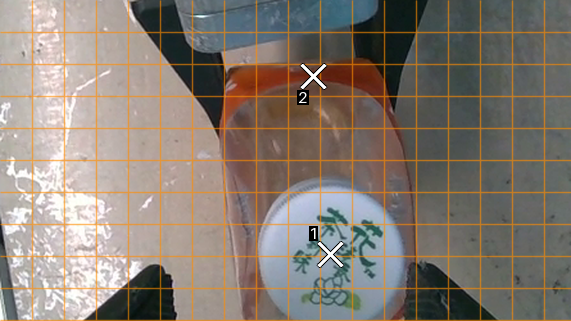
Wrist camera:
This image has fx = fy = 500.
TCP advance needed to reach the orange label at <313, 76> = 6.5 cm
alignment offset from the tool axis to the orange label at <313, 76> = right 0.7 cm, up 1.6 cm
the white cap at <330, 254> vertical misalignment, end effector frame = up 0.7 cm
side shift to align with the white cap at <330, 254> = right 0.8 cm
